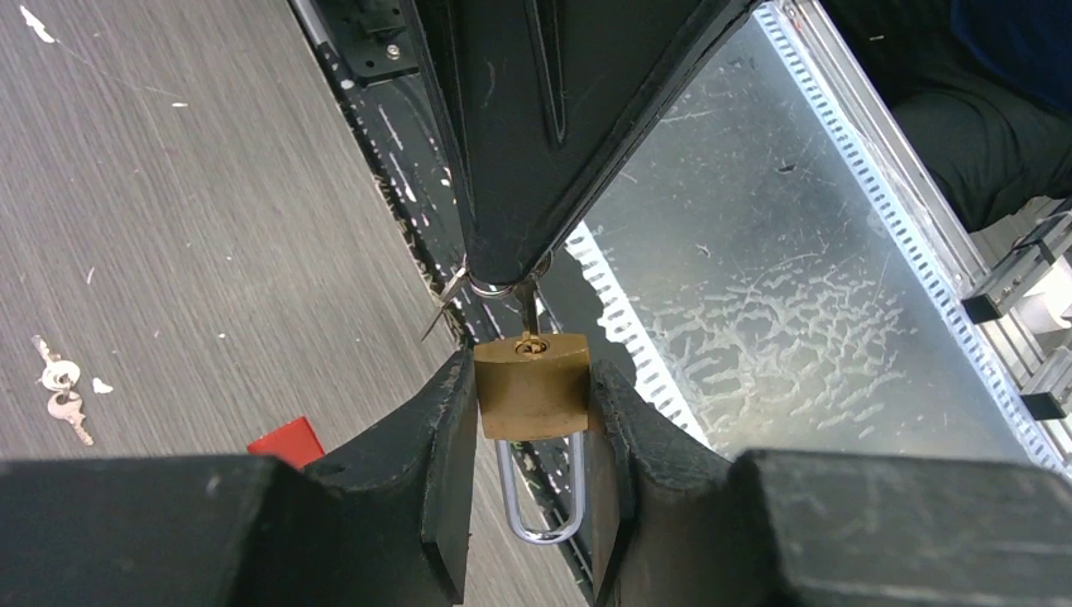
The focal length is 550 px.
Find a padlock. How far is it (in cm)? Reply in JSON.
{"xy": [530, 367], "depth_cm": 13.4}
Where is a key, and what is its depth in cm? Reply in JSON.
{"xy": [65, 404], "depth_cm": 28.5}
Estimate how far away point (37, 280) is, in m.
0.297
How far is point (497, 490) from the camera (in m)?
0.354
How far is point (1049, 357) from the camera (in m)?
0.602
